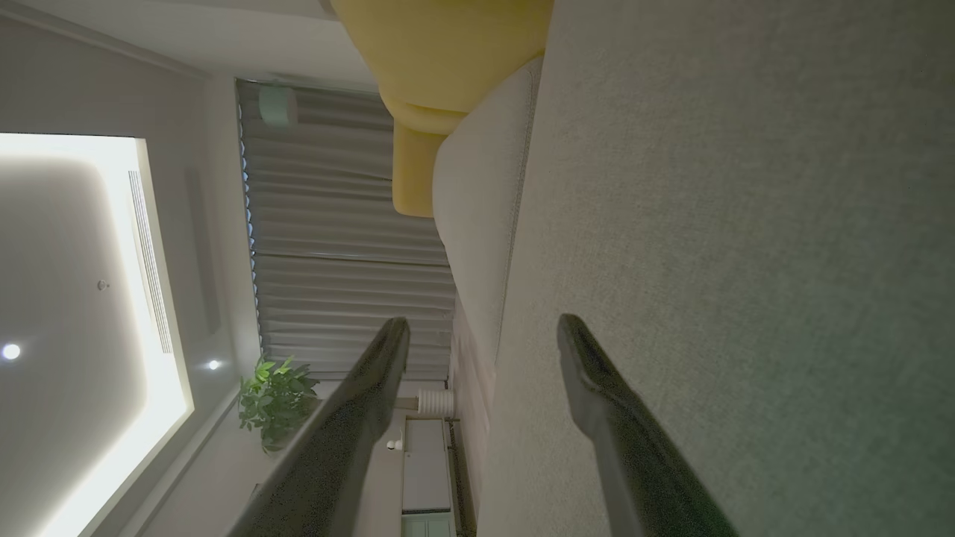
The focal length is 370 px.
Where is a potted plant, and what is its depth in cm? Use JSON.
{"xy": [276, 398], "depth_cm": 315.2}
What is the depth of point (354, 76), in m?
2.594
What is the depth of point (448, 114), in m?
1.568
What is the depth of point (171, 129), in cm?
267.9
